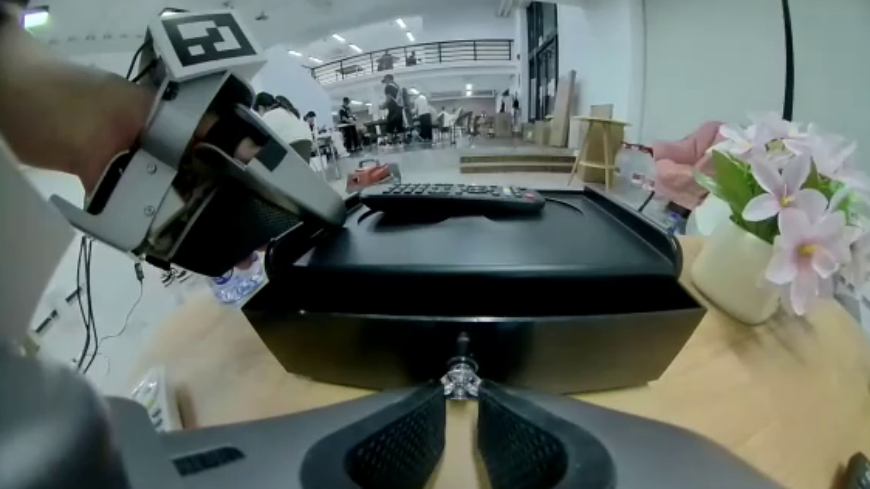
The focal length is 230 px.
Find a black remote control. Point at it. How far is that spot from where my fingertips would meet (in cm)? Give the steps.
Where the fingertips would meet: pixel (444, 376), depth ≈ 10.7 cm
Black remote control: pixel (451, 198), depth ≈ 17.7 cm
Ahead = object depth − fingertip depth = 17.7 − 10.7 = 7.0 cm
Right of the fingertips ≈ 0.1 cm
Down from the fingertips ≈ -10.6 cm
Total distance = √(ahead² + right² + down²) = √(7.0² + 0.1² + (-10.6)²) = 12.7 cm
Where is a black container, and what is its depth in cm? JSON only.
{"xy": [568, 297], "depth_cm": 11.8}
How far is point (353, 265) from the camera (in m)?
0.120
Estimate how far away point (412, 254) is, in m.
0.126
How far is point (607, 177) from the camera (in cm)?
191.0
